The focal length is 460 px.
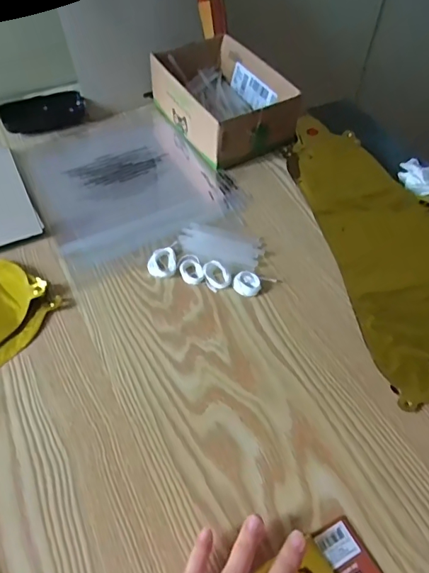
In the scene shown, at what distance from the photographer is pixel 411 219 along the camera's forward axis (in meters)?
0.54

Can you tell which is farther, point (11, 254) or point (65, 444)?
point (11, 254)

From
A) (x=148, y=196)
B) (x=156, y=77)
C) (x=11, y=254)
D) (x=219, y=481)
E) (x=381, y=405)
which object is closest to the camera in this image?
(x=219, y=481)

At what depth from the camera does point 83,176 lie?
0.58 meters

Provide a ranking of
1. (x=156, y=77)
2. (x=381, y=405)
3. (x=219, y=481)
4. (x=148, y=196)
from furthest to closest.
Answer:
(x=156, y=77), (x=148, y=196), (x=381, y=405), (x=219, y=481)

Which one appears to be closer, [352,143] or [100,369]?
[100,369]

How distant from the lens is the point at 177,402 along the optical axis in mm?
394

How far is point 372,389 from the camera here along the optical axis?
403 mm

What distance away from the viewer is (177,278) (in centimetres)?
47.4

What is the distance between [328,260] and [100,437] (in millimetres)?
292

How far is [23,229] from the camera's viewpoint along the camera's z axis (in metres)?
0.51

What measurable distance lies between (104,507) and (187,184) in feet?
1.22

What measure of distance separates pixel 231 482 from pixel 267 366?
0.11 metres

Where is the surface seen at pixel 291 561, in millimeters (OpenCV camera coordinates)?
(52, 186, 310)

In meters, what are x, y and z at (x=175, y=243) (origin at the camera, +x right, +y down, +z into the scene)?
(-0.043, -0.048, 0.506)

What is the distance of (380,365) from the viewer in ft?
1.37

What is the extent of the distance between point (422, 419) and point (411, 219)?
0.25 m

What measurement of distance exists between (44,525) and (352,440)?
24.7cm

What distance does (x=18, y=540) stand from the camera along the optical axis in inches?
12.97

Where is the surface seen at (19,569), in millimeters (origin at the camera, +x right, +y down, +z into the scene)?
(-136, 197, 318)

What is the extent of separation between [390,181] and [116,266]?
0.35 metres

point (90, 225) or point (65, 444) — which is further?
point (90, 225)

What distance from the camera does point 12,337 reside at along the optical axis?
1.411 feet
